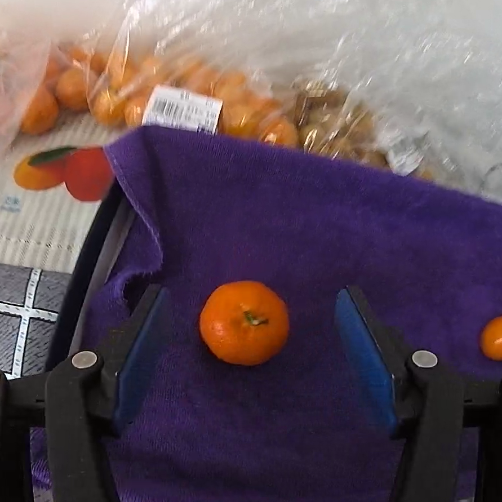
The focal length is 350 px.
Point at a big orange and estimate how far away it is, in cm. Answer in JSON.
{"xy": [242, 319], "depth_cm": 14.8}
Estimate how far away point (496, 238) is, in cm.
24.4
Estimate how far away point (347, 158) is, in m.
0.25
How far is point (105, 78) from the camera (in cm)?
24.4
